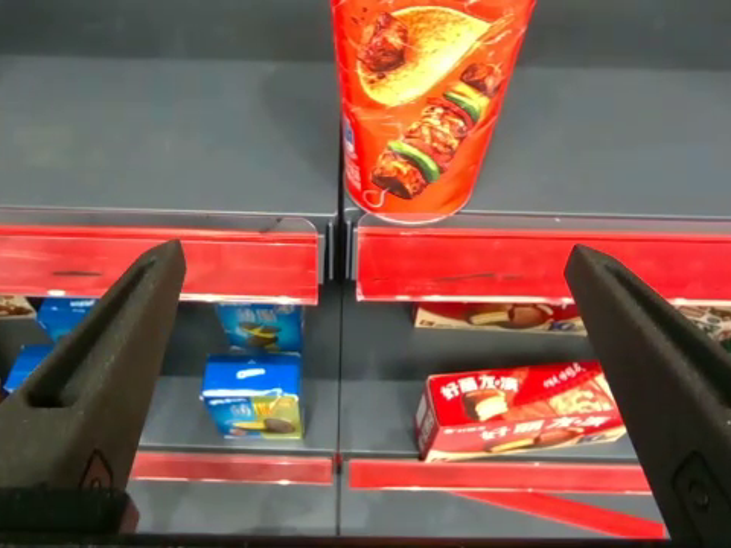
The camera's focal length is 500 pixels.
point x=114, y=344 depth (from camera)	86 mm
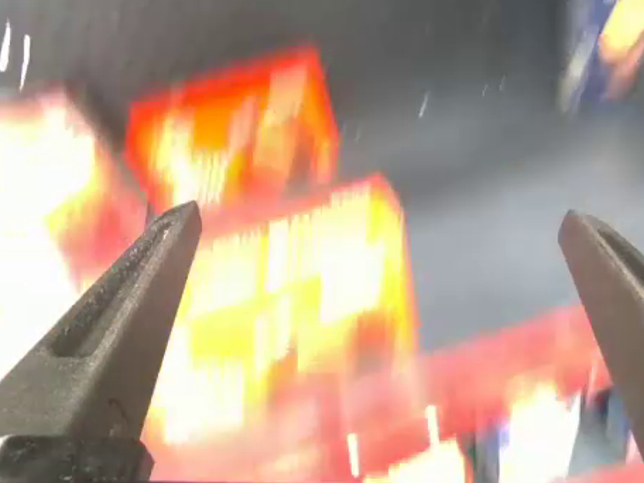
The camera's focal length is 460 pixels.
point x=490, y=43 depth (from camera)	478 mm
